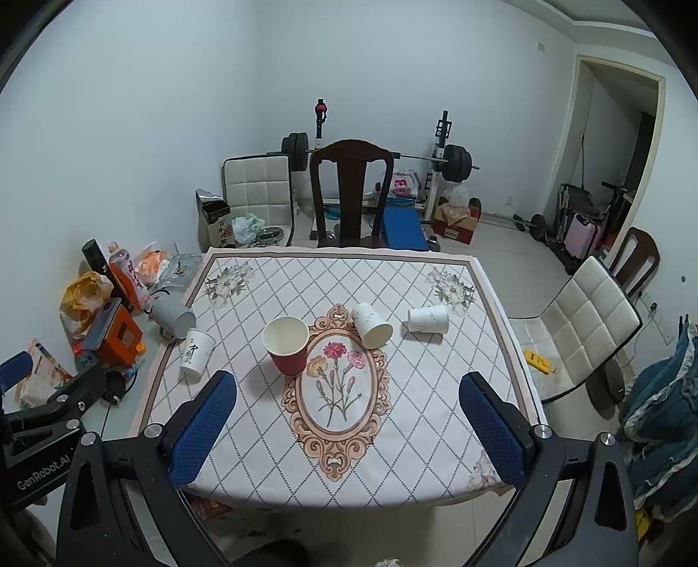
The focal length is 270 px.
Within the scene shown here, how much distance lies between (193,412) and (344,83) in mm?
2431

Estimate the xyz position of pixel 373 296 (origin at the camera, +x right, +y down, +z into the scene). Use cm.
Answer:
(7.2, 0.0, 72.5)

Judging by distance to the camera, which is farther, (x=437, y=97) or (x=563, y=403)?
(x=437, y=97)

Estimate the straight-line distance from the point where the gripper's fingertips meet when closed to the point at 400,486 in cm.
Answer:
41.5

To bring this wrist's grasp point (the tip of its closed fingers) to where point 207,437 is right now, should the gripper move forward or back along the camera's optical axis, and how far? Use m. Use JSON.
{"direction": "back", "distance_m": 0.046}

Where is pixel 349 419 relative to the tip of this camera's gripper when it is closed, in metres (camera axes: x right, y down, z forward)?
(0.004, 0.204, 0.358)

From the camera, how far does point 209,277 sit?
2.495 ft

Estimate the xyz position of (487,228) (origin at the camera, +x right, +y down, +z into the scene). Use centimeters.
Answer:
(152.1, -73.8, 257.7)

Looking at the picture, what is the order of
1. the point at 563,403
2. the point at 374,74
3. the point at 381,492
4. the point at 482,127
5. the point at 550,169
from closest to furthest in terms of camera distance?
the point at 381,492 < the point at 563,403 < the point at 374,74 < the point at 482,127 < the point at 550,169

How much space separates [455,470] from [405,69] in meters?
2.544

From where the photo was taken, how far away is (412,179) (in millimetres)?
2324

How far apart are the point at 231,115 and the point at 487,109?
2.194m

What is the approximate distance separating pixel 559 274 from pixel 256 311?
9.180 ft

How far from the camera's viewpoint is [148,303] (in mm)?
654

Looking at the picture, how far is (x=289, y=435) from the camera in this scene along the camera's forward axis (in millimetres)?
458

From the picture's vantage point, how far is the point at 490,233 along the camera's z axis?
250.5cm

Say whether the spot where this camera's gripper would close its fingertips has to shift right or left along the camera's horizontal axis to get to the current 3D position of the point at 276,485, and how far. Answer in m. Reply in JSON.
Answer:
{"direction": "left", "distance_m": 0.127}

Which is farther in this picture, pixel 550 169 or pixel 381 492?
pixel 550 169

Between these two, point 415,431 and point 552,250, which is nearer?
point 415,431

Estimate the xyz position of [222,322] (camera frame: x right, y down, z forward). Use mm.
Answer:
(-321, 66, 641)

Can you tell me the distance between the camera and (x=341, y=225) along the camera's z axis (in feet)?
4.760

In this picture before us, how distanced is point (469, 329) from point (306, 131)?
84.33 inches

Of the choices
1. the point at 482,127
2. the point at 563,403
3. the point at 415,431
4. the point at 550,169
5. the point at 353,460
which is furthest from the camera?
the point at 550,169

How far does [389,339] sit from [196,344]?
443 mm

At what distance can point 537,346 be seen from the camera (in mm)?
972

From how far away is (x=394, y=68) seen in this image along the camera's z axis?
1.609 meters

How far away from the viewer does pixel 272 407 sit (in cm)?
49.7
